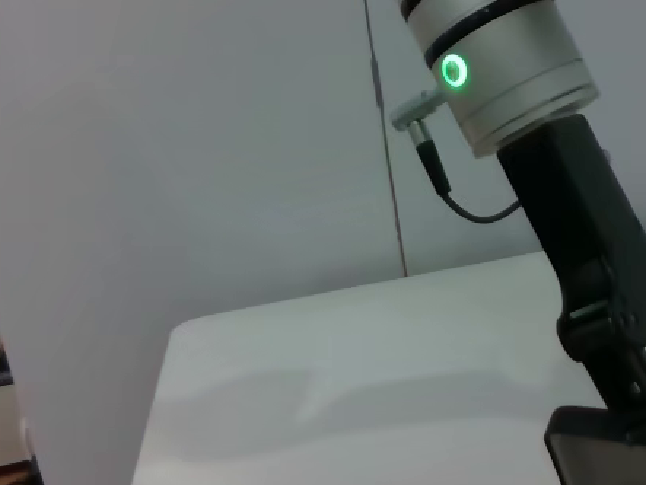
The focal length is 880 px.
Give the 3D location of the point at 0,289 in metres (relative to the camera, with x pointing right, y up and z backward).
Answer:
(-0.301, -0.043, -0.860)

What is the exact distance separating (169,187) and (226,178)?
0.052 m

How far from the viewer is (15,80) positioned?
79.2cm

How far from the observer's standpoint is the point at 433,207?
2.760 feet

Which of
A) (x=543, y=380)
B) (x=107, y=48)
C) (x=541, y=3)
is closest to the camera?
(x=541, y=3)

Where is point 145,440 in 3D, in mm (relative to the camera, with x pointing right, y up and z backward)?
(-119, -133, -610)

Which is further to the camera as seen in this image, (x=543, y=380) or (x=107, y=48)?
(x=107, y=48)

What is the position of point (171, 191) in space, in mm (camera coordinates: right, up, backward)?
(-139, 47, -827)

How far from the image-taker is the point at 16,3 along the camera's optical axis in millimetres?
770

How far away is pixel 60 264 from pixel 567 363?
1.577 ft

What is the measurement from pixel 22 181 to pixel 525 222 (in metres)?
0.471

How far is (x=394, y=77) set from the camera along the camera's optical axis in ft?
2.622

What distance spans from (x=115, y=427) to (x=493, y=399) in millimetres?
464

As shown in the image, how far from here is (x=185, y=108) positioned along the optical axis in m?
0.802

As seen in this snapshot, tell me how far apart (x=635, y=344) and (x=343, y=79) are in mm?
518

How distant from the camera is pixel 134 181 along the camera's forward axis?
0.823 metres

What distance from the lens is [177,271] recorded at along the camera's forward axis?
0.853 m

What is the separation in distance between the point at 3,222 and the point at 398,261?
0.366 meters

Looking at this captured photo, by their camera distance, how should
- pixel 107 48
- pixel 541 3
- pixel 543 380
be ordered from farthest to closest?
pixel 107 48 > pixel 543 380 > pixel 541 3

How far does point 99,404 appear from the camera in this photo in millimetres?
904

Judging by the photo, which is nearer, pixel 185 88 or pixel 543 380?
pixel 543 380

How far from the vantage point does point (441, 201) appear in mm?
839

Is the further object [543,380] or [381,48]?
[381,48]
